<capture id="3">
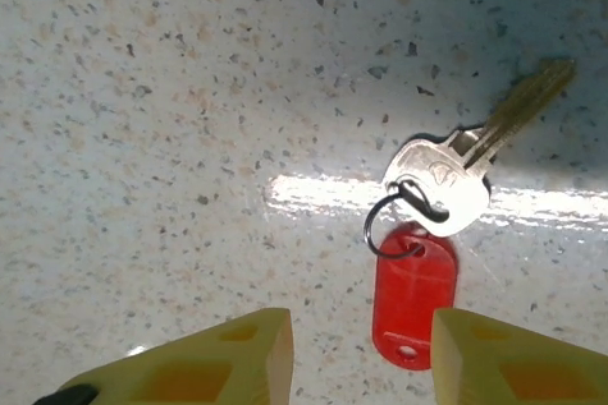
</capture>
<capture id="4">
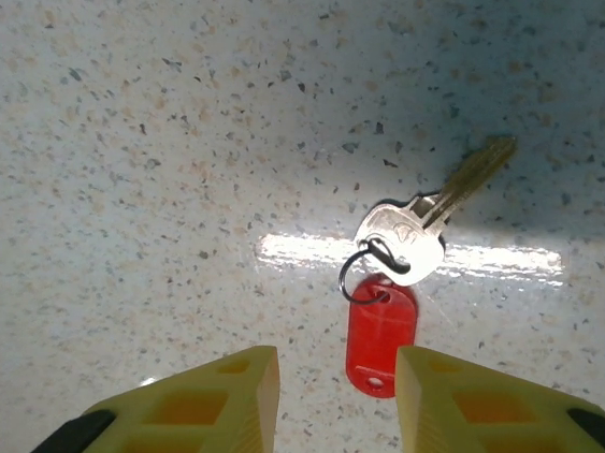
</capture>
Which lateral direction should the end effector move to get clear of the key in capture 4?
left
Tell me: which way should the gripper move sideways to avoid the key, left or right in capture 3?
left
